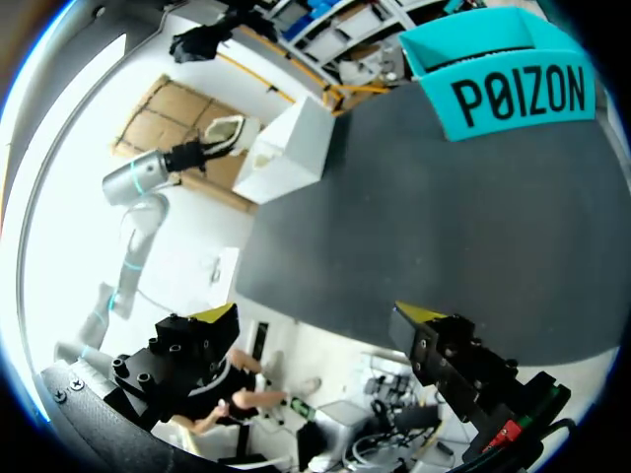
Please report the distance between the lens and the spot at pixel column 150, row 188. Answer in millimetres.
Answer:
379 mm
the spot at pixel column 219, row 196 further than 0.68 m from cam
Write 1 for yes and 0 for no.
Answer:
1
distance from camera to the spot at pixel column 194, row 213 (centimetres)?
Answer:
141.2 cm
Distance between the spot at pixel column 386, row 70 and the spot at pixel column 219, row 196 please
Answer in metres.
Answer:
1.686 m
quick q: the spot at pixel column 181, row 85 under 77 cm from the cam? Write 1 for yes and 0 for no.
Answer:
0
